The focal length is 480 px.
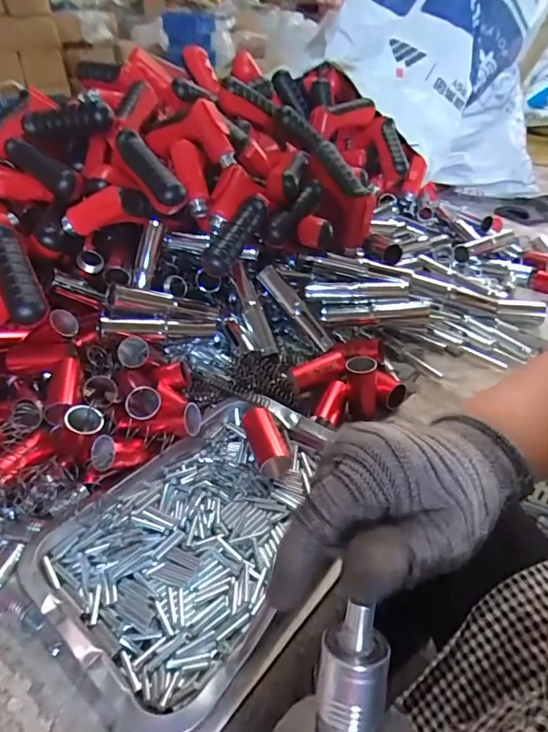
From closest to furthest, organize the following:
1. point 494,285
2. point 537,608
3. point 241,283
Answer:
1. point 537,608
2. point 241,283
3. point 494,285

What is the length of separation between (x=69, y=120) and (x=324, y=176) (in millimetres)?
312

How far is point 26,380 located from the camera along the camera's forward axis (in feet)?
1.619

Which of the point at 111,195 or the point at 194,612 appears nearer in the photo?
the point at 194,612

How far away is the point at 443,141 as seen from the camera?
968mm

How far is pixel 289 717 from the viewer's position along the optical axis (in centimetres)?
22.0

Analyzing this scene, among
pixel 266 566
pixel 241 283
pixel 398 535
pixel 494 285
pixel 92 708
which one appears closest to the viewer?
pixel 398 535

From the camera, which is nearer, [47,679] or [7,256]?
[47,679]

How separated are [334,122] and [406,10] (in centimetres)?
30.0

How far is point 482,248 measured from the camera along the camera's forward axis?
736mm

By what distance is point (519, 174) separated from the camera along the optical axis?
1070 millimetres

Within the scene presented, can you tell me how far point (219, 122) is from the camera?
568mm

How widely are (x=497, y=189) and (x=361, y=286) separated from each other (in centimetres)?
70.0

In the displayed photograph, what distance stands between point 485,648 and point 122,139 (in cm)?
65.2

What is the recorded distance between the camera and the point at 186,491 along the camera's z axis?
16.15 inches

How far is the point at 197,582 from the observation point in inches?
13.77

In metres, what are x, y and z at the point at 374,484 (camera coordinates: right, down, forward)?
(0.042, 0.049, 0.200)

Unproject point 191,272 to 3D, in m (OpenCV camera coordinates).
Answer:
(-0.111, -0.126, 0.640)

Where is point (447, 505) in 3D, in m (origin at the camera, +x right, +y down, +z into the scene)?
(0.073, 0.059, 0.201)

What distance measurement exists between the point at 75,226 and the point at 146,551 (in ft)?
1.196

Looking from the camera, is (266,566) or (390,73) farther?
(390,73)

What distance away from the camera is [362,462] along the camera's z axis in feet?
0.673

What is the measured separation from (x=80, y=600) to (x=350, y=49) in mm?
1048
